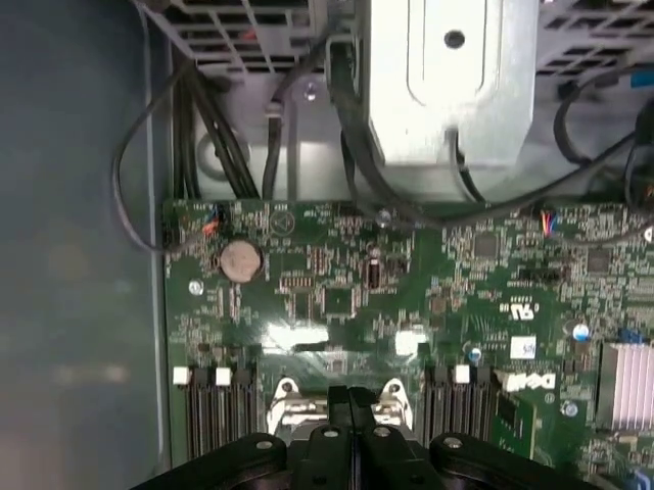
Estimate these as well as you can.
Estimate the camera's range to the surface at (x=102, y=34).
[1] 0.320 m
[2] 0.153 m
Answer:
[2]
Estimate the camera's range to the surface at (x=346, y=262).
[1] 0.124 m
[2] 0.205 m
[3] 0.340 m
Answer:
[2]
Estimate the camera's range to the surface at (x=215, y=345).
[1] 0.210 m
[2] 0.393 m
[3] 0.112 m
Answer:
[1]
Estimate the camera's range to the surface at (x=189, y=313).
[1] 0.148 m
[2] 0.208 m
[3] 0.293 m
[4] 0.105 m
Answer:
[2]
